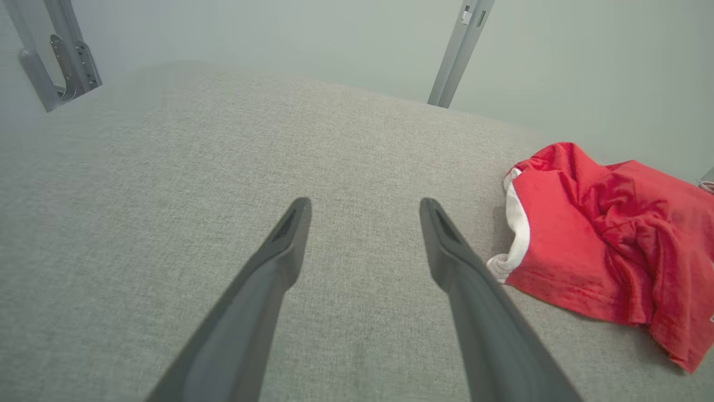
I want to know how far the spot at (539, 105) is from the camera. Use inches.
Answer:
About 29.7 in.
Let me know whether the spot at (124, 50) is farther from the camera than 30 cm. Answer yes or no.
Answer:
yes
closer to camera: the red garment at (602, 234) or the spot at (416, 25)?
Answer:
The red garment at (602, 234), it seems.
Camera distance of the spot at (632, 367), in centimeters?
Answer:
Estimated at 17.4 cm.
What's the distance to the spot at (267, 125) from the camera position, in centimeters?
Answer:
It's about 28.3 cm away.
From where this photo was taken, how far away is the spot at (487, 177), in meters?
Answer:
The depth is 0.289 m.
